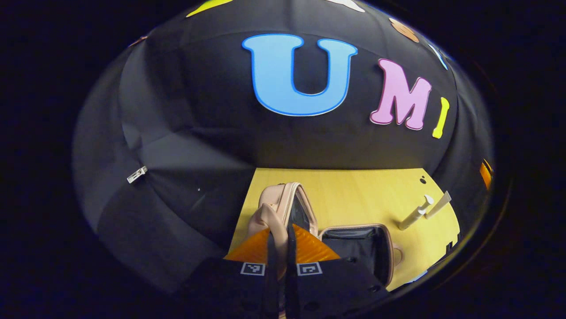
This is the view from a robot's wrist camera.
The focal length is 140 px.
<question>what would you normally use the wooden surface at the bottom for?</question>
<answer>it's a tabletop, used for putting things on while you work.</answer>
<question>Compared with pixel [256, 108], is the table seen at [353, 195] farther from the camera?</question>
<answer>yes</answer>
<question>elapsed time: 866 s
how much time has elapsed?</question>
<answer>866 seconds</answer>
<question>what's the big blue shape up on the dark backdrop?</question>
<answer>it's a big letter u.</answer>
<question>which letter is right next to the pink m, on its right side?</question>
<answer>a yellow i</answer>
